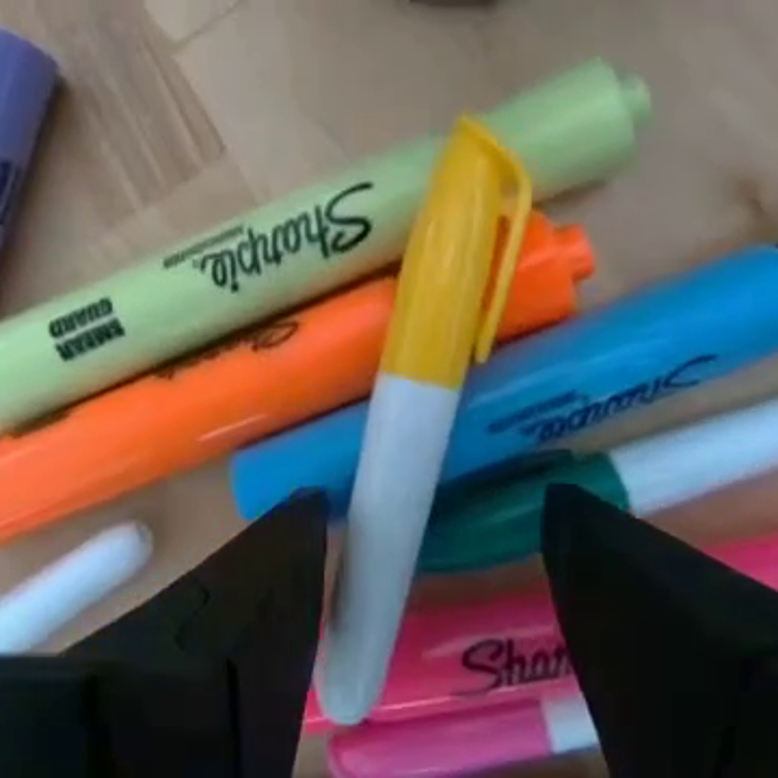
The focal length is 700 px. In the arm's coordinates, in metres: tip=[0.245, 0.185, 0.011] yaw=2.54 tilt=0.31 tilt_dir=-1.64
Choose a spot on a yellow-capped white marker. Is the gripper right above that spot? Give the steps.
Yellow-capped white marker: at (413, 400)
Going straight down, the gripper lands at: (428, 509)
Gap right in the image: about -0.002 m
Gap up in the image: about 0.018 m
Image right, in the arm's axes = (cos(yaw), sin(yaw)) = (cos(2.54), sin(2.54)) = (-0.824, 0.566)
Image up, in the arm's axes = (-sin(yaw), cos(yaw)) = (-0.566, -0.824)
Move = gap right * image right + gap up * image up = -0.002 * (-0.824, 0.566) + 0.018 * (-0.566, -0.824) = (-0.009, -0.016) m
Target = tip + move = (0.245, 0.185) + (-0.009, -0.016) = (0.236, 0.169) m
Distance to move = sqrt((-0.009)^2 + (-0.016)^2) = 0.018 m
Lined up (within 0.02 m)? 0.018 < 0.02, so yes
